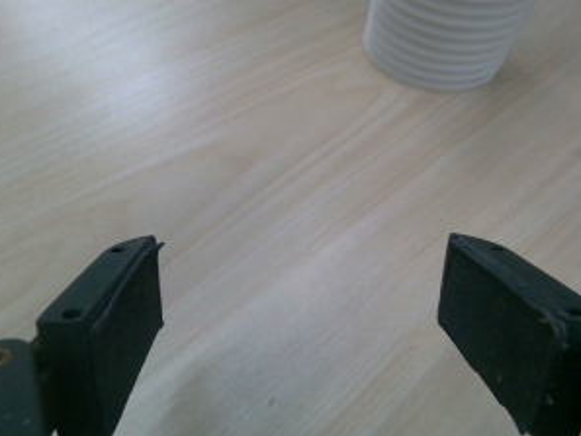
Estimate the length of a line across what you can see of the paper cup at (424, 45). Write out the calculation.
Actual span: about 6.9 cm
Edge pixels: (364, 45), (511, 45)
Span in the image = 511 - 364 = 147 px
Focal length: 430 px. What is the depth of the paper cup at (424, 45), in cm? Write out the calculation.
Depth = focal length * actual span / span in the image = 430 * 6.9 / 147 = 20.2 cm
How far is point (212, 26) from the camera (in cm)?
23.6
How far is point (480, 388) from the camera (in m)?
0.129
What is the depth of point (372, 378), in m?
0.130
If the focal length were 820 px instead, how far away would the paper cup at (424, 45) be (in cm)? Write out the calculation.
Depth = focal length * actual span / span in the image = 820 * 6.9 / 147 = 38.5 cm
